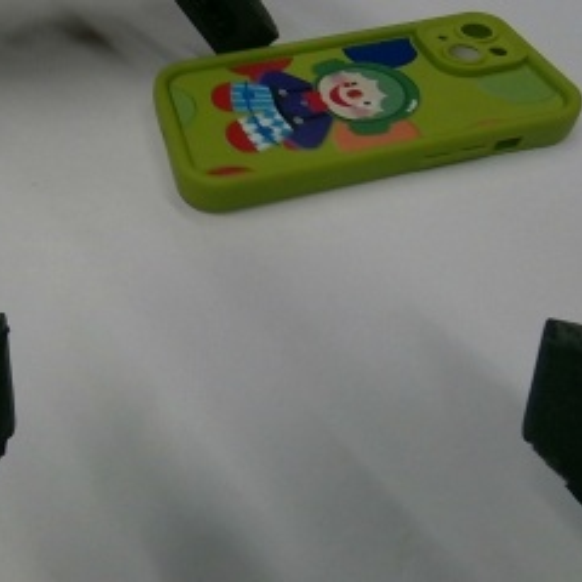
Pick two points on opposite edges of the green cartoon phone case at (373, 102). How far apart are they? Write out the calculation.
Physical size ≈ 14.7 cm
Edge pixels: (169, 143), (551, 67)
Size in the image = sqrt((551 - 169)^2 + (143 - 67)^2) = 389 px
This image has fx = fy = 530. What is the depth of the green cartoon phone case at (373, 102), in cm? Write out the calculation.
Distance from the camera = focal length * physical size / size in the image = 530 * 14.7 / 389 = 20.0 cm
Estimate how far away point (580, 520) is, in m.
0.119
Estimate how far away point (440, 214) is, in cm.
17.4
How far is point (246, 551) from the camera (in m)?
0.119
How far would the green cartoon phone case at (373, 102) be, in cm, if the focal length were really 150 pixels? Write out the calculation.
Distance from the camera = focal length * physical size / size in the image = 150 * 14.7 / 389 = 5.7 cm
